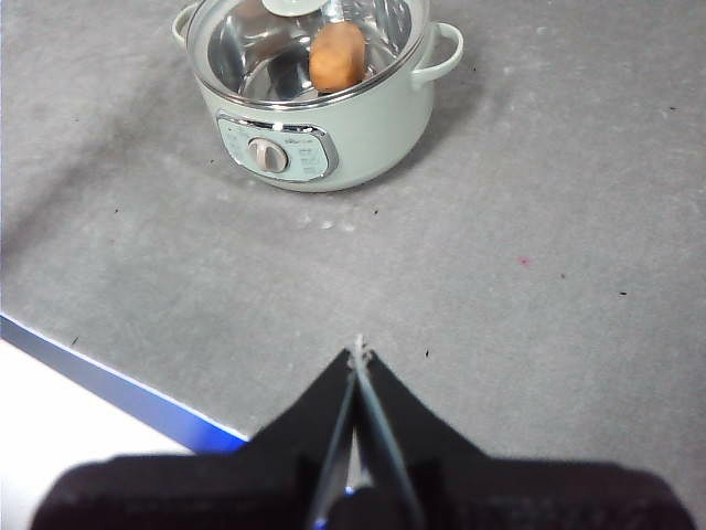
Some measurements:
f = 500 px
What's the distance to the spot at pixel (218, 165) from the camera position (millimetres)? Roughly is fine. Write numbers in words.
Five hundred eighty-eight millimetres

What's the distance to the orange-brown potato @ (337, 56) from the camera position (millimetres)? Roughly is fine. Write numbers in words.
Five hundred nine millimetres

What's the distance to the pot @ (321, 116) from the camera position (millimetres)? Roughly is fine. Write numbers in words.
Four hundred thirty-five millimetres

What's the distance to the spot at pixel (468, 294) from the camera position (millimetres)? Roughly is fine. Write numbers in words.
Four hundred sixty-nine millimetres

What's the distance to the spot at pixel (32, 510) from the camera position (millimetres)? Roughly is fine. Write numbers in words.
Four hundred nineteen millimetres

